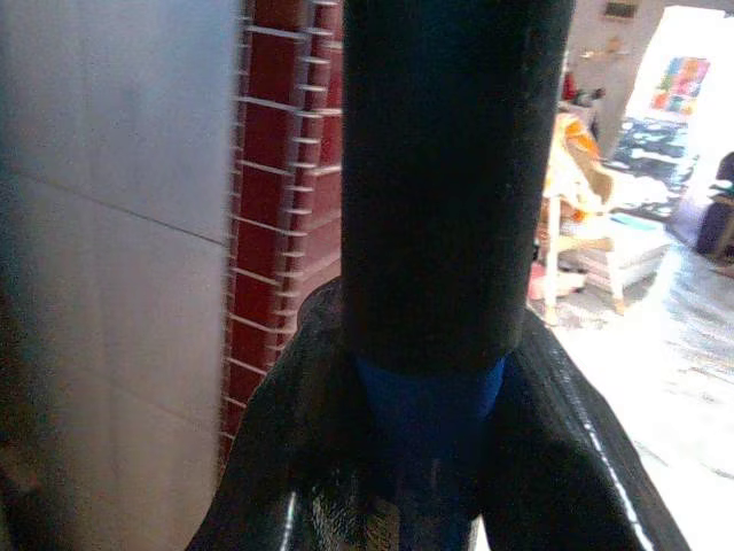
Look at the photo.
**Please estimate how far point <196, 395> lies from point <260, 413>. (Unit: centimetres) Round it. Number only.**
50

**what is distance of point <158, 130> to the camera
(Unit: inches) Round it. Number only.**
16

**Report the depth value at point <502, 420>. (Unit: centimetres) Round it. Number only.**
6

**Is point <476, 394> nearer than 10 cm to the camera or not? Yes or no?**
yes

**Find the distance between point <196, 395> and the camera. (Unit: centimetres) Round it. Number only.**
51

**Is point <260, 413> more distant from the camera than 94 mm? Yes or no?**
no

